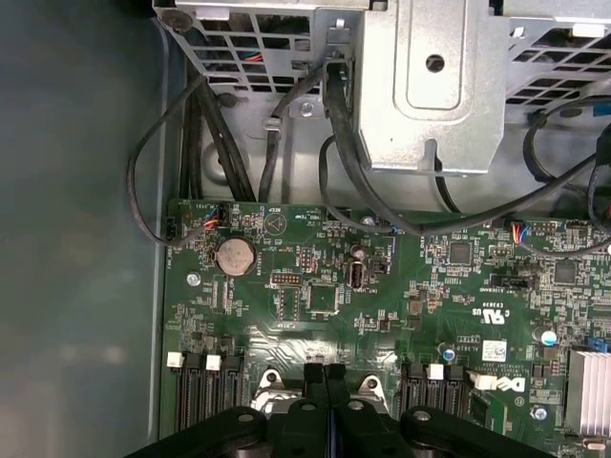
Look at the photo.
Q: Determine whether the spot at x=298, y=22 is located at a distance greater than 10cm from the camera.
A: Yep.
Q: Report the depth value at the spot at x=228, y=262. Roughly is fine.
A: Roughly 20cm.
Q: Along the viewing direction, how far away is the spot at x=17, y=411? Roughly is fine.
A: Roughly 11cm.
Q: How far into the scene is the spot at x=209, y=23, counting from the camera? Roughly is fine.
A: Roughly 14cm.
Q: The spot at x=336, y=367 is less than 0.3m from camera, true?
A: Yep.
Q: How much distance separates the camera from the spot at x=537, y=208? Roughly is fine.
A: Roughly 22cm.
